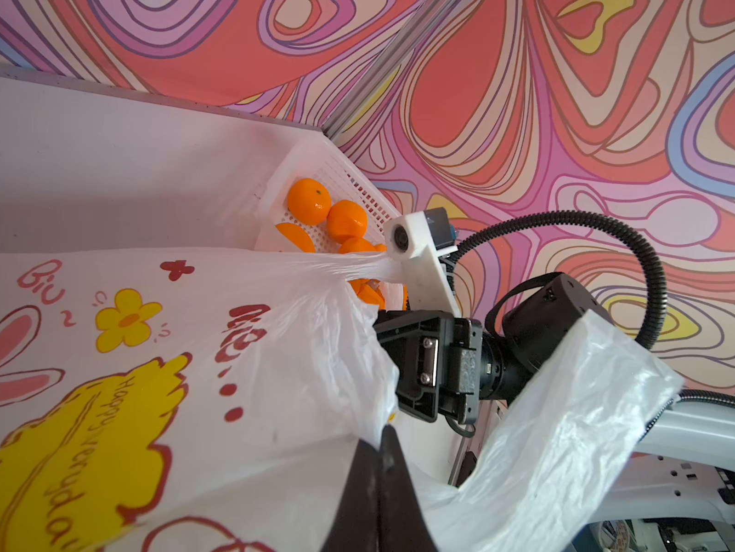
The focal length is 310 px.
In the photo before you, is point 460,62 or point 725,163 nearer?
point 725,163

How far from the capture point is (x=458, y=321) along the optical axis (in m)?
0.217

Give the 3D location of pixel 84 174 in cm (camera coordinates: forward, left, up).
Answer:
(33.9, 30.5, 10.3)

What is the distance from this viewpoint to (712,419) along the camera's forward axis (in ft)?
0.905

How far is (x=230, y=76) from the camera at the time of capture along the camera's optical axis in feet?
1.740

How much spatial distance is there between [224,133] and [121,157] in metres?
0.178

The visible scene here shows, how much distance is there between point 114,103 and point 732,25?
88.4cm

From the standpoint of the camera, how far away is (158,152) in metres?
0.416

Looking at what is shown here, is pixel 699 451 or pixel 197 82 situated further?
pixel 197 82

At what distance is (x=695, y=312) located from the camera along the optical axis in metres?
0.540

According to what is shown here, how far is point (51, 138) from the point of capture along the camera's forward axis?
0.331 meters

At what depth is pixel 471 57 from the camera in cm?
62.7

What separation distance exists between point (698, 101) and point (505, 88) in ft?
0.983

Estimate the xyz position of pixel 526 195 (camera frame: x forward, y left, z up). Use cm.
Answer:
(63.1, -33.2, 15.7)

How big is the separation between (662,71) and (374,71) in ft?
1.756

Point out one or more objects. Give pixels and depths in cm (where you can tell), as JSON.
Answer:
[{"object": "plastic bag", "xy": [199, 363]}, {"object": "basket", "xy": [338, 169], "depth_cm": 56.3}]

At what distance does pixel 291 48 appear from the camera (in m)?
0.549

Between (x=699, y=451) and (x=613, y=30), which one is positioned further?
(x=613, y=30)
